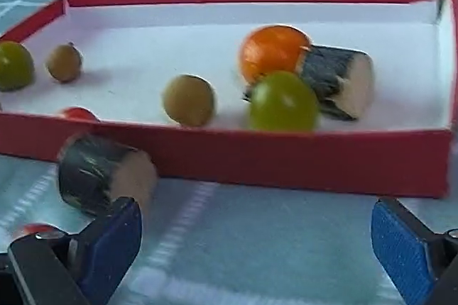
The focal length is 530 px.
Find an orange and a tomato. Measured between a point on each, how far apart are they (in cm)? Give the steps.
Orange: at (272, 47), depth ~ 30.0 cm
Tomato: at (284, 105), depth ~ 25.3 cm
Gap in the image plane ~ 3.1 cm
Depth gap = 30.0 - 25.3 = 4.7 cm
Straight-line distance = sqrt(gap in the image plane**2 + depth gap**2) = sqrt(3.1**2 + 4.7**2) = 5.6 cm
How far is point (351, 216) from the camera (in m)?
0.213
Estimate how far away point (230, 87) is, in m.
0.323
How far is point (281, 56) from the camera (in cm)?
29.7
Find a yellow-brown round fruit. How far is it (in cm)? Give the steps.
Location: (189, 98)
Edge pixels: (162, 101), (214, 101)
Apparent span = 214 - 162 = 52 px
Real span ~ 2.8 cm
Distance from the camera = focal length * real span / apparent span = 530 * 2.8 / 52 = 28.5 cm
